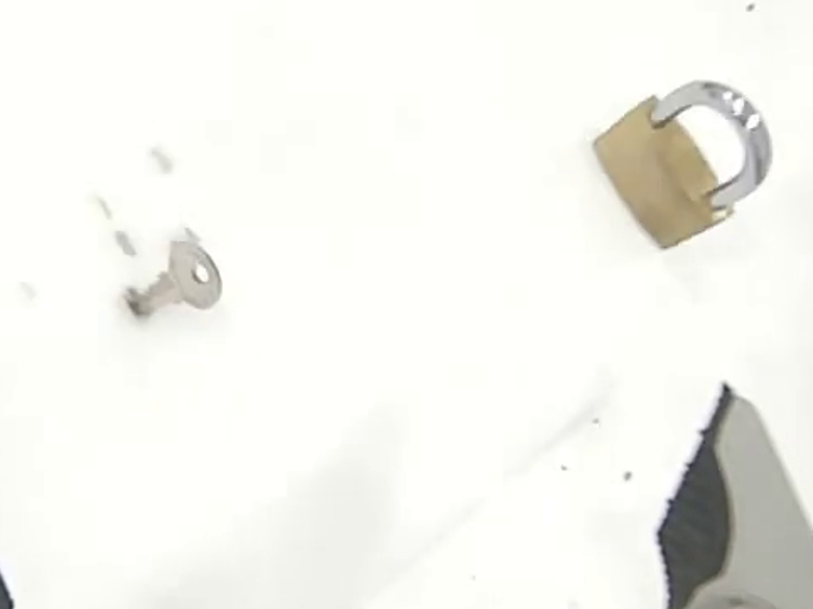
Query: What width must the gripper clear to close on the brass padlock? Tell me briefly.
Result: Best guess: 4.9 cm.
Query: Quick one: depth of the small silver key? Tell me briefly.
Result: 24.6 cm from the camera.
